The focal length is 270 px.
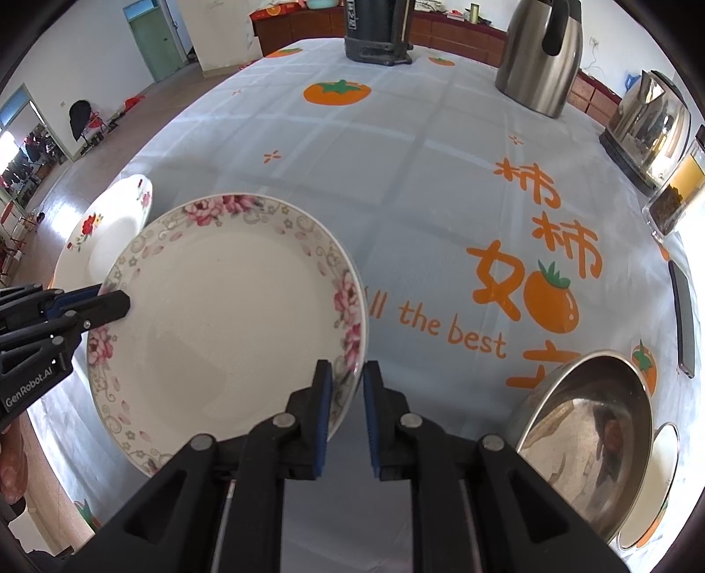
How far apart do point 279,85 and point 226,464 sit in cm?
45.6

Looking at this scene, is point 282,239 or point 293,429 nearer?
point 293,429

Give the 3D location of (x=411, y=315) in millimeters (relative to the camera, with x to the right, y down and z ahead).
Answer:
(41, 9, 161)

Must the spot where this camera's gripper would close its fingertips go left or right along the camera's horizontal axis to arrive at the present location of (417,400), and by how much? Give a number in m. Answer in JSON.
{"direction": "right", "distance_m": 0.040}

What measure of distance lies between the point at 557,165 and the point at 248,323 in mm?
361

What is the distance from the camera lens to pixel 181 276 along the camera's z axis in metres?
0.157

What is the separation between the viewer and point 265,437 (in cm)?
6.7

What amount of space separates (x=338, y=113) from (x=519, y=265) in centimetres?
24.7

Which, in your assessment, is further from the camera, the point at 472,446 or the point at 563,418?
the point at 563,418

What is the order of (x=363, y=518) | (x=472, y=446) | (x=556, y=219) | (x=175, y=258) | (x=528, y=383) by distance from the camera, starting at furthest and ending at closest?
(x=556, y=219)
(x=175, y=258)
(x=528, y=383)
(x=363, y=518)
(x=472, y=446)

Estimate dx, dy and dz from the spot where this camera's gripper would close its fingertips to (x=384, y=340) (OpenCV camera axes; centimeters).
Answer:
(2.2, -1.4, 2.8)

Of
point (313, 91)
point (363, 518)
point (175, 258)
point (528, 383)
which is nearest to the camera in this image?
point (363, 518)

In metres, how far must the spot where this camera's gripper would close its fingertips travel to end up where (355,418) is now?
0.032

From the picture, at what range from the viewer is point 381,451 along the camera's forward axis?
0.222 ft

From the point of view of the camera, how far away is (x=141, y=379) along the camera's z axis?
0.133m

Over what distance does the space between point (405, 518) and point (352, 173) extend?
254 mm

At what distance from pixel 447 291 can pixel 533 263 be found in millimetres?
81

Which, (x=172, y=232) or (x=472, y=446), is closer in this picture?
(x=472, y=446)

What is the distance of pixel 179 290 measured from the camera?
6.13 inches

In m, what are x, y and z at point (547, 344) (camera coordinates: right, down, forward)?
(0.139, 0.029, 0.146)

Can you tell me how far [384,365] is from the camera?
0.497 feet

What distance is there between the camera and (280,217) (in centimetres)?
15.4

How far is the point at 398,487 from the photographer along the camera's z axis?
0.124m

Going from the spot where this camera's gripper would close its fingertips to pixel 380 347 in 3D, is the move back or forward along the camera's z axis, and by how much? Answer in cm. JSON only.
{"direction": "forward", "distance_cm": 2.7}

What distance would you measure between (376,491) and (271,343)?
0.343 ft

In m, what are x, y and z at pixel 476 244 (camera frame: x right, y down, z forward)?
(0.096, -0.042, 0.178)

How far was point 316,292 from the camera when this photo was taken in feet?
0.486
